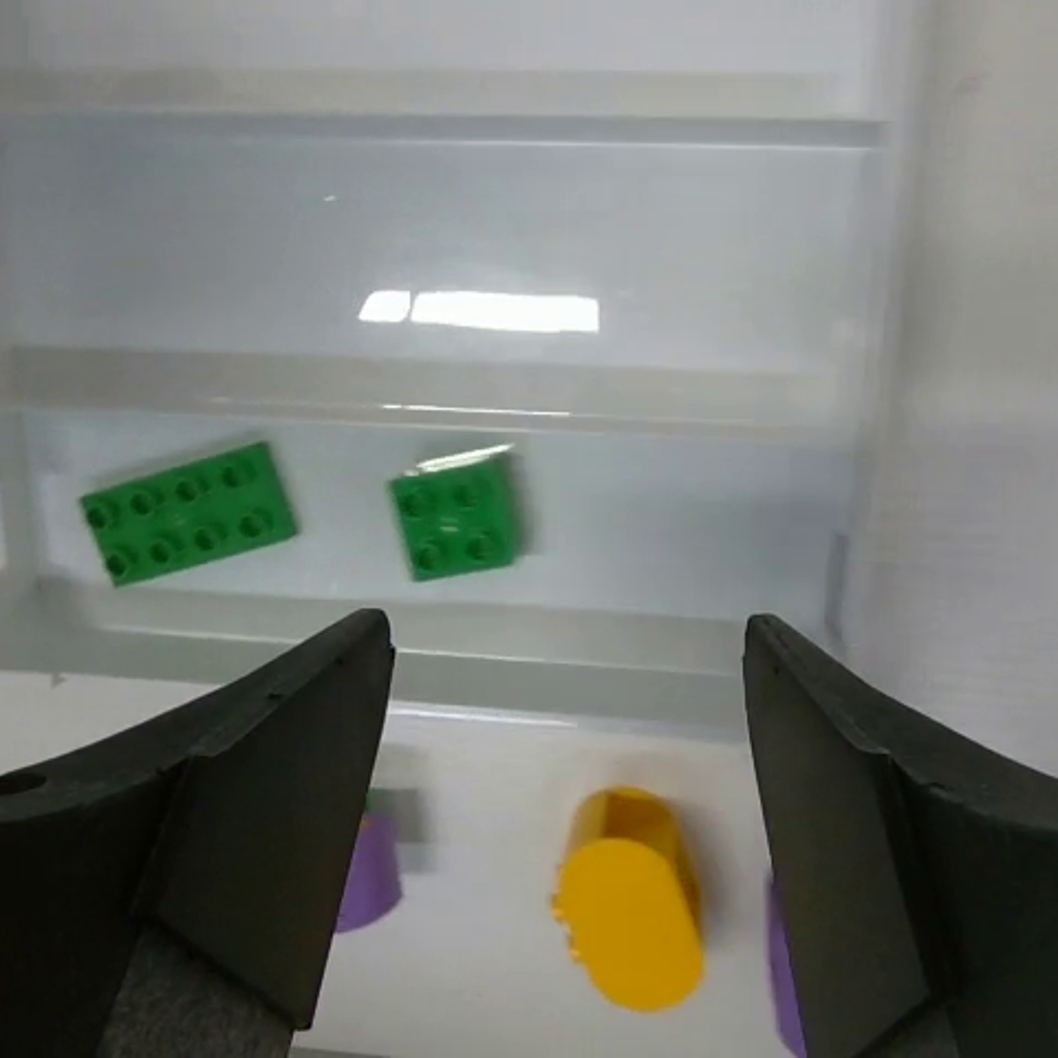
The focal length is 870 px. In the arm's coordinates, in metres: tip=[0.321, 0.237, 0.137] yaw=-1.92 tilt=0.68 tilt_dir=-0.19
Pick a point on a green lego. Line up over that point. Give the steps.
Green lego: at (203, 512)
Where the gripper would land: (631, 508)
Error right in the picture: about -0.132 m
Error up in the picture: about -0.002 m
Picture right, in the arm's axes = (cos(yaw), sin(yaw)) = (cos(-1.92), sin(-1.92)) = (-0.342, -0.940)
Picture up, in the arm's axes = (-sin(yaw), cos(yaw)) = (0.940, -0.342)
Move = error right * picture right + error up * picture up = -0.132 * (-0.342, -0.940) + (-0.002) * (0.940, -0.342) = (0.043, 0.125) m
Goal = tip + move = (0.321, 0.237) + (0.043, 0.125) = (0.364, 0.362) m
Distance to move = sqrt(0.043^2 + 0.125^2) = 0.132 m
Lined up already (within 0.02 m)? 0.132 >= 0.02, so no
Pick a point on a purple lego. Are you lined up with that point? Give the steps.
Purple lego: at (373, 876)
Where the gripper would land: (631, 508)
Error right in the picture: about -0.078 m
Error up in the picture: about -0.117 m
Picture right, in the arm's axes = (cos(yaw), sin(yaw)) = (cos(-1.92), sin(-1.92)) = (-0.342, -0.940)
Picture up, in the arm's axes = (-sin(yaw), cos(yaw)) = (0.940, -0.342)
Move = error right * picture right + error up * picture up = -0.078 * (-0.342, -0.940) + (-0.117) * (0.940, -0.342) = (-0.083, 0.113) m
Goal = tip + move = (0.321, 0.237) + (-0.083, 0.113) = (0.238, 0.350) m
Distance to move = sqrt((-0.083)^2 + 0.113^2) = 0.140 m
Lined up (within 0.02 m)? 0.140 >= 0.02, so no
